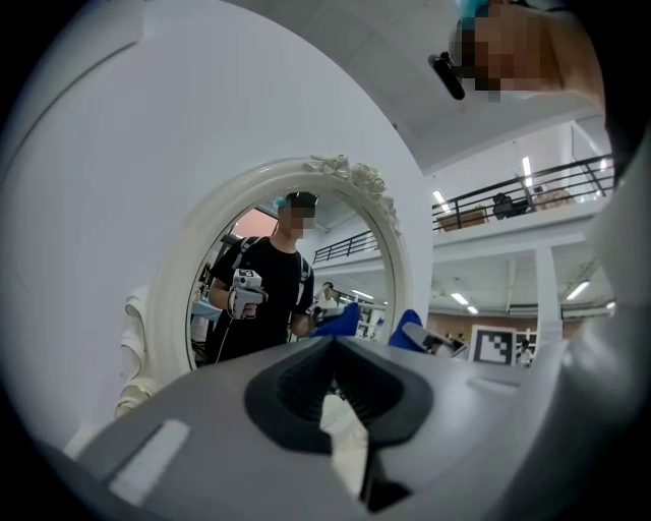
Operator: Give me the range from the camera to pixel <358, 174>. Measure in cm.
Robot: about 32.5 centimeters
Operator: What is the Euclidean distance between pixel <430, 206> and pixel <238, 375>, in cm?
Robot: about 97.9 centimeters
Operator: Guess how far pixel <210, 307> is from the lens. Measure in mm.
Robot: about 1642 millimeters
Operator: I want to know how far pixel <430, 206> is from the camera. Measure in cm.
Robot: about 73.7 centimeters
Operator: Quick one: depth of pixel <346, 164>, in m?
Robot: about 0.305 meters
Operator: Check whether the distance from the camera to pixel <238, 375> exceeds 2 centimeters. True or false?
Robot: true
